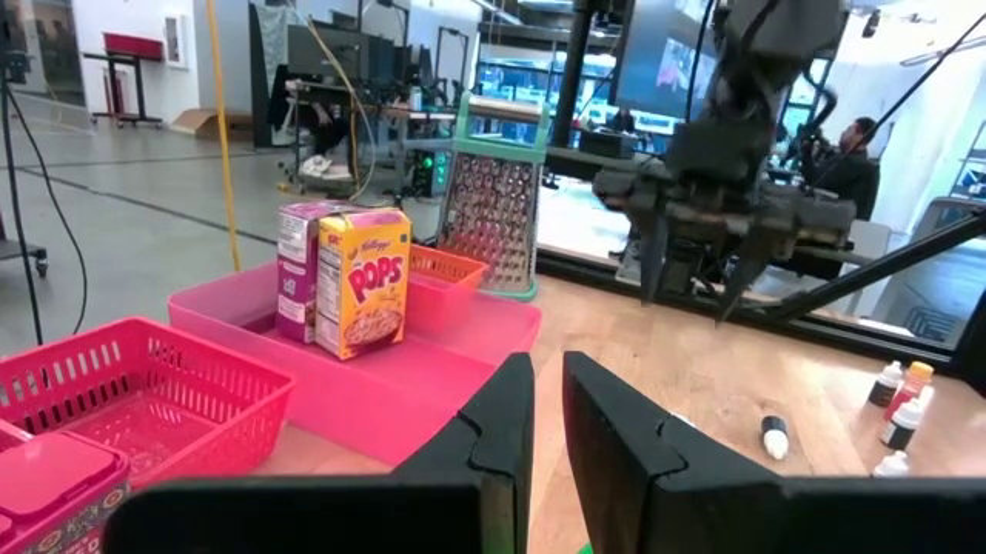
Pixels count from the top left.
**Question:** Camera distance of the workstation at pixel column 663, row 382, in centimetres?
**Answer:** 49.2 centimetres

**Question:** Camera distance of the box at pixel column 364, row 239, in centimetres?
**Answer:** 41.9 centimetres

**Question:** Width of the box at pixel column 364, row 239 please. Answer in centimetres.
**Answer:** 8.1 centimetres

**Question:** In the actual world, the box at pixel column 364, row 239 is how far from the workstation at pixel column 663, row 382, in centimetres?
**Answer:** 31.5 centimetres

